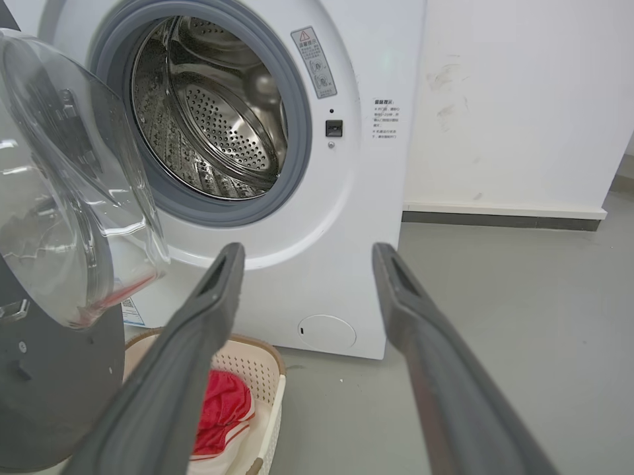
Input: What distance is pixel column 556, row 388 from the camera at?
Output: about 63.9 centimetres
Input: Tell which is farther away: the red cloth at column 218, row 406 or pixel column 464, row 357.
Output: the red cloth at column 218, row 406
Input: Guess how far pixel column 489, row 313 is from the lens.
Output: about 80.5 centimetres
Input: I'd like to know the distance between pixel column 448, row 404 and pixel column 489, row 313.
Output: about 85.0 centimetres
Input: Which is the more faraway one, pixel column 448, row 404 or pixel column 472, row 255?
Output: pixel column 472, row 255
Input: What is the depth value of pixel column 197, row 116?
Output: about 84.9 centimetres
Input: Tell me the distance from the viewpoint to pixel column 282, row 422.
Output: about 60.0 centimetres
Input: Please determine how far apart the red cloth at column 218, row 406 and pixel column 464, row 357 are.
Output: about 57.6 centimetres
